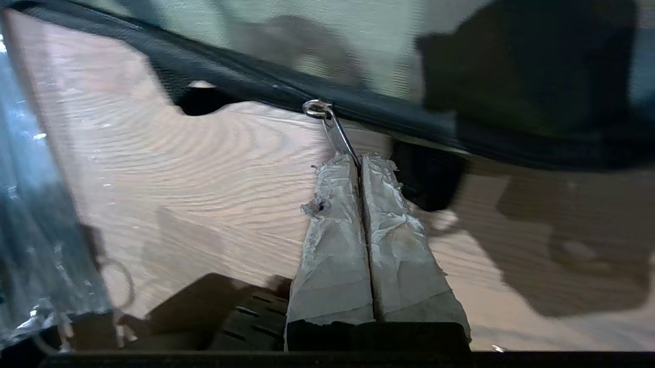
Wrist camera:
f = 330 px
Give me the depth of the spot at column 180, row 238.
Answer: 42.7 centimetres
Give me the depth of the spot at column 234, row 267.
Answer: 41.2 centimetres
Give me the depth of the spot at column 633, row 217.
Answer: 25.4 centimetres
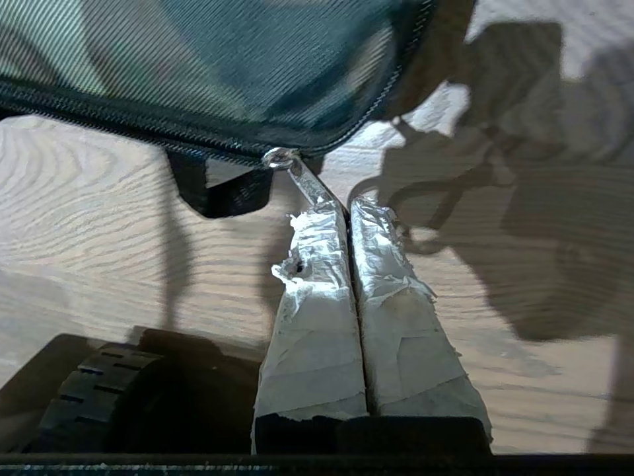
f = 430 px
Give me the depth of the spot at column 551, row 59.
Answer: 26.0 centimetres
Give me the depth of the spot at column 29, row 73.
Answer: 14.8 centimetres
Give me the depth of the spot at column 570, row 138.
Answer: 27.5 centimetres
